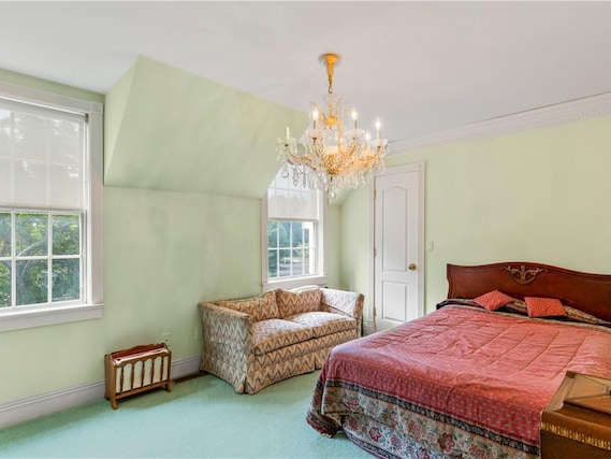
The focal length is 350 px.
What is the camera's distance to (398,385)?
2.00m

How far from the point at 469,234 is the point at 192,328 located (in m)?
3.09

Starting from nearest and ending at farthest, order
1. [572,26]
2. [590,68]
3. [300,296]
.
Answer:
1. [572,26]
2. [590,68]
3. [300,296]

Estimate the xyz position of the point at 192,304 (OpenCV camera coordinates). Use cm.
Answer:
(-113, 76, 363)

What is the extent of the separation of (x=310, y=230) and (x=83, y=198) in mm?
2717

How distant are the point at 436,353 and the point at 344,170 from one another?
52.8 inches

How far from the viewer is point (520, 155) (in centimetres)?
349

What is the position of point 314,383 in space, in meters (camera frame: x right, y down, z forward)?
(0.08, 1.43, 3.30)

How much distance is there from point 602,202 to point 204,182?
3699 mm

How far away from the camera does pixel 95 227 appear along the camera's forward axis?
302 centimetres

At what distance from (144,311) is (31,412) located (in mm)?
1015

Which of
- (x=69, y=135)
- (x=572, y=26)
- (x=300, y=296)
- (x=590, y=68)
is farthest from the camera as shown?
(x=300, y=296)

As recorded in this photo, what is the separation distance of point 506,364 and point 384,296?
256cm

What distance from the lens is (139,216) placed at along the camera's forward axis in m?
3.28

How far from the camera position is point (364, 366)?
2.19 metres

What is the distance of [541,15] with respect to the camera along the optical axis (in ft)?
6.17

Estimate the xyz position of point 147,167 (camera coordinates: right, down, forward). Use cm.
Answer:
(-138, -54, 316)

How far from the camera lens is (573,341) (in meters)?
2.43

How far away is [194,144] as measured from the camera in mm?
3264

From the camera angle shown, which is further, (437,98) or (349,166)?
(437,98)

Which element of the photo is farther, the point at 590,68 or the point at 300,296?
the point at 300,296

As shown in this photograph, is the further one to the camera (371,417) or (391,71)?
(391,71)

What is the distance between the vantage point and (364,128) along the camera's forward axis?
386cm
